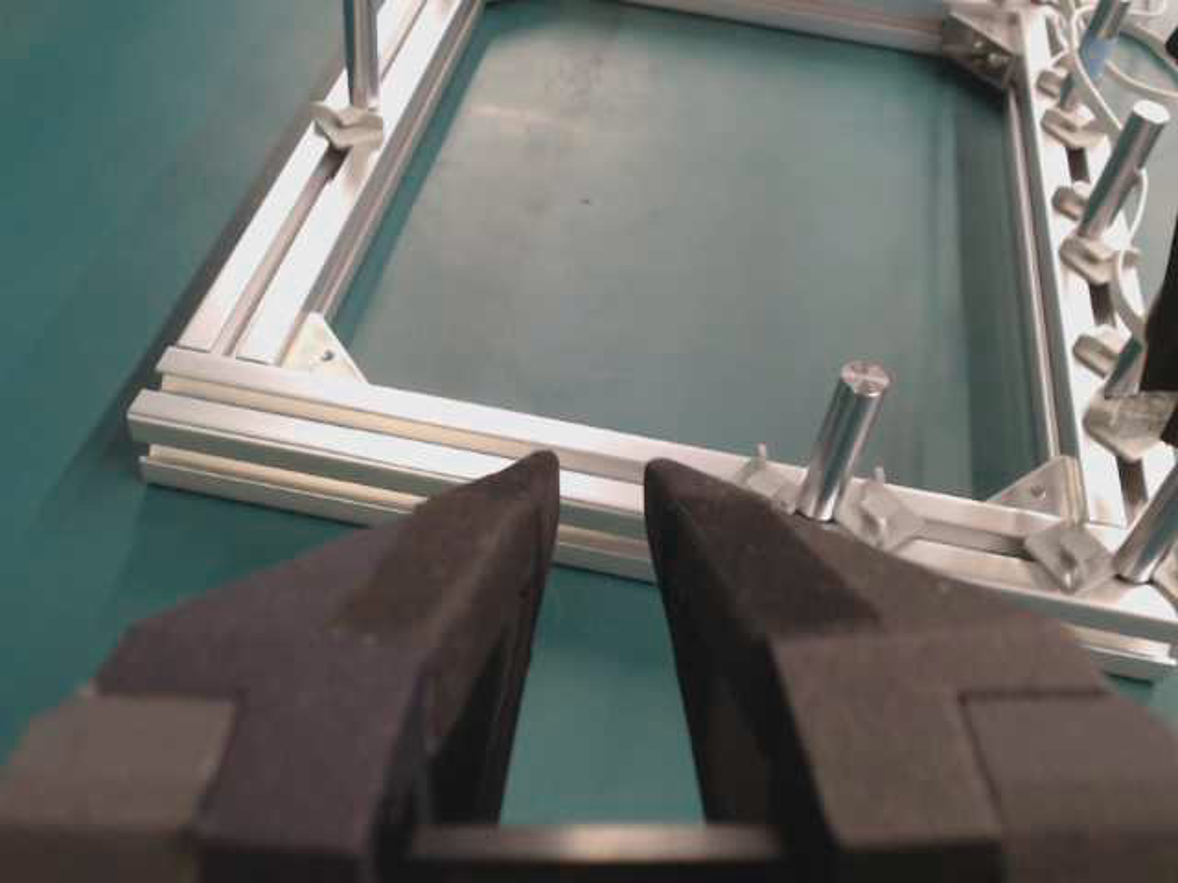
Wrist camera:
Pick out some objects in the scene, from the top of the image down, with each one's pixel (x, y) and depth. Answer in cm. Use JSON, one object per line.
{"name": "silver metal rod", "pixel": [361, 46], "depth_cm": 42.4}
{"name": "silver metal rod", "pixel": [1136, 140], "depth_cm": 38.3}
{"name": "silver metal rod", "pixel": [1123, 379], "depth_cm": 35.4}
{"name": "silver metal rod", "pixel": [856, 400], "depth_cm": 28.8}
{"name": "silver aluminum frame", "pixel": [256, 401], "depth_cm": 34.3}
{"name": "silver metal rod", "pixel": [1154, 532], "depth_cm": 30.6}

